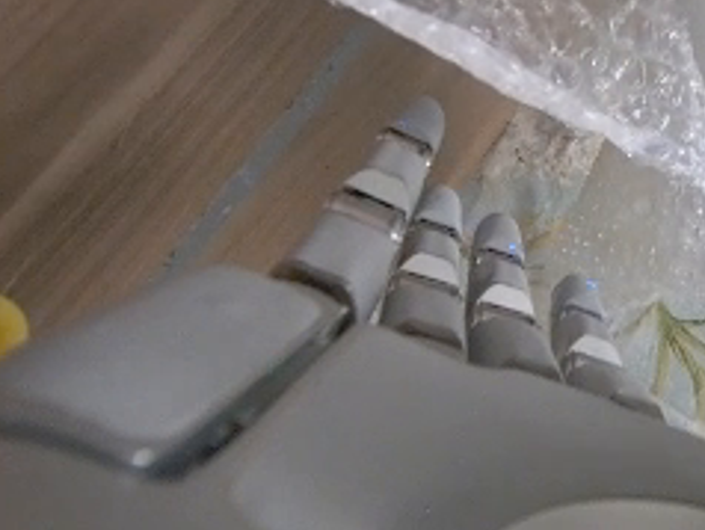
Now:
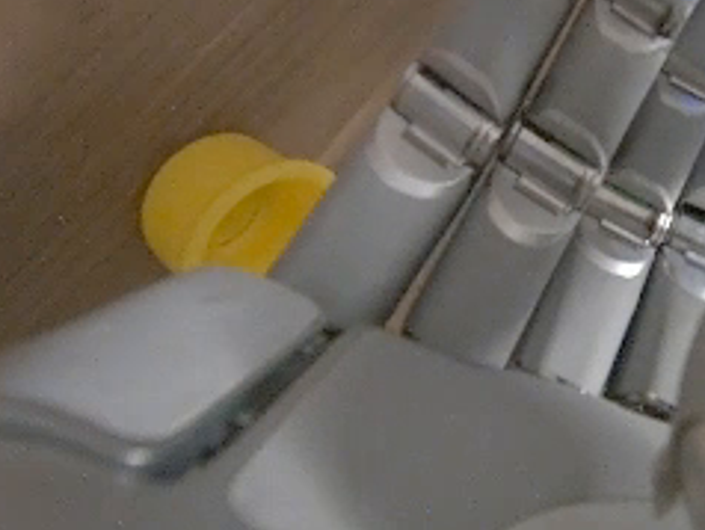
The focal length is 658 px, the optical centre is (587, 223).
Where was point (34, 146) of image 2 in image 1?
out of view
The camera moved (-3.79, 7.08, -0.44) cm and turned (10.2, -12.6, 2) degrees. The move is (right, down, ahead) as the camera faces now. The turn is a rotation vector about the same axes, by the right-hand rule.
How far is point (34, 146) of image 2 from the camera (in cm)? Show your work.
Match in image 1: out of view, so can't triangulate
Depth by eye ≈ 16.9 cm
